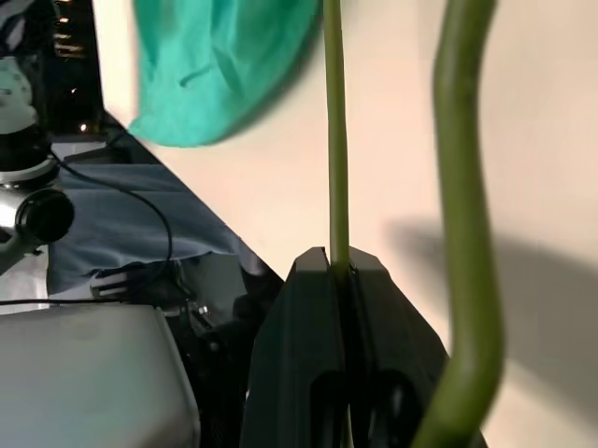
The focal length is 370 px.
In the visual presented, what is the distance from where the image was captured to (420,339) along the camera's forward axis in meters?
0.066

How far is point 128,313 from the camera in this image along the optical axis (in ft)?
1.009

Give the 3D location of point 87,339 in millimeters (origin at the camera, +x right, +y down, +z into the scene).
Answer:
(-157, 87, 276)

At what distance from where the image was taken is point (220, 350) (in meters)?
0.326

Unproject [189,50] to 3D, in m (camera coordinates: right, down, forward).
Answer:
(-0.059, -0.097, 0.204)

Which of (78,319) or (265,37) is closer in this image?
(265,37)

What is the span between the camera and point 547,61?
7.5 centimetres

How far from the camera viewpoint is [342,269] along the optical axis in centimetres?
8.2

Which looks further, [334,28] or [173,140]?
[173,140]

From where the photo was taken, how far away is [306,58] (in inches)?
5.92

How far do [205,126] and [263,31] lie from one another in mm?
78

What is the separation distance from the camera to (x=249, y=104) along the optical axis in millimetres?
176

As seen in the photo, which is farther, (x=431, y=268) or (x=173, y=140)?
(x=173, y=140)

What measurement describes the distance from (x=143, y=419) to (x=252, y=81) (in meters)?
0.225

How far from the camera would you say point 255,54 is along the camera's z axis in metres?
0.153

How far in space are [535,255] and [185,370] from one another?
0.279m

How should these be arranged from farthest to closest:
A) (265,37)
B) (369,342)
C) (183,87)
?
(183,87) → (265,37) → (369,342)

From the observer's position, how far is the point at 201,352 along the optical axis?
0.317m

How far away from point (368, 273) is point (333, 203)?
0.017m

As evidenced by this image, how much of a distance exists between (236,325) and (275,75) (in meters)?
0.261

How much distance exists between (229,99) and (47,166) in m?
0.328

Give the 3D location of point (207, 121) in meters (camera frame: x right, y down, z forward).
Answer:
(-0.049, -0.057, 0.205)

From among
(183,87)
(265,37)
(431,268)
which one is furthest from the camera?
(183,87)
